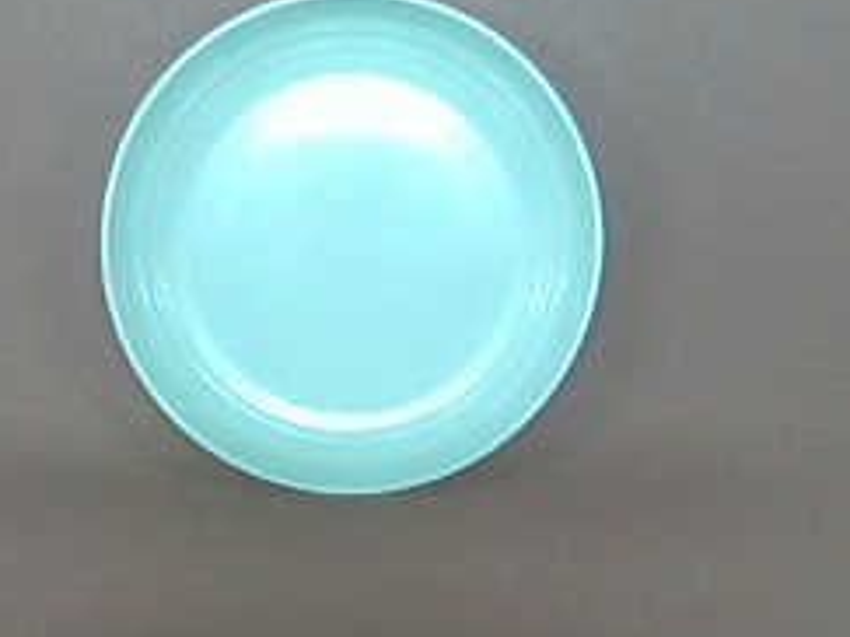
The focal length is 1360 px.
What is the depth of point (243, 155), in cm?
54.8
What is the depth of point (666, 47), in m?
0.537
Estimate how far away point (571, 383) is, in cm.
56.6
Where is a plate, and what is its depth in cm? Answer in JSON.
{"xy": [351, 243], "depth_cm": 55.4}
